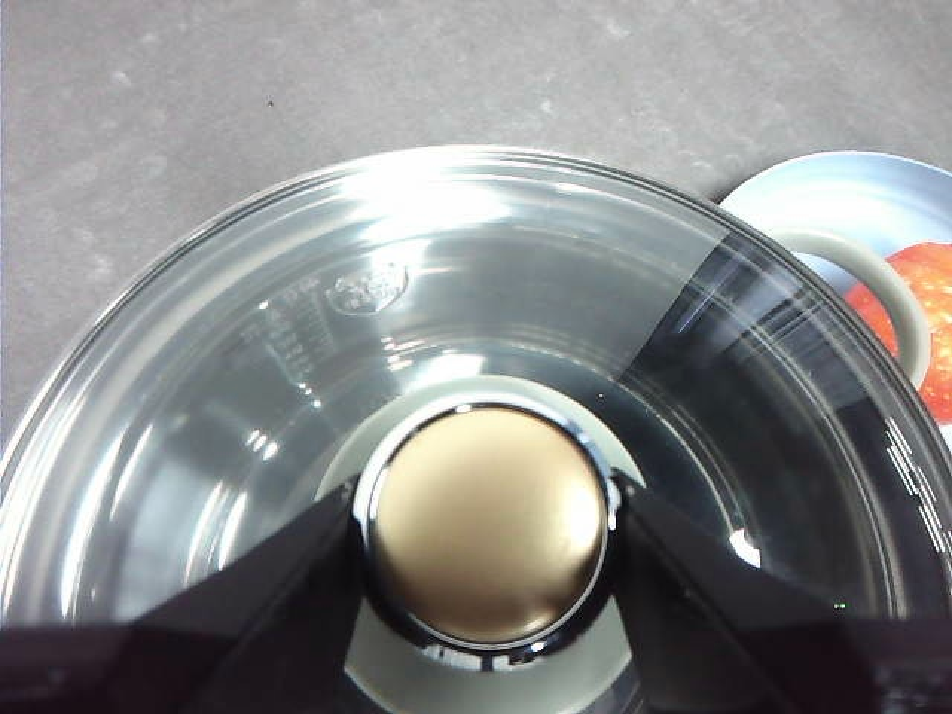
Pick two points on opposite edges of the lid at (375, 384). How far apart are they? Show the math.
Actual span ≈ 22.4 cm
Opposite edges: (46, 388), (903, 379)
Apparent span = √((903 - 46)² + (388 - 379)²) = 857 px
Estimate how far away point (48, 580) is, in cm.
17.2
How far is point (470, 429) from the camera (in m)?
0.111
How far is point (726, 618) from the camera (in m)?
0.083
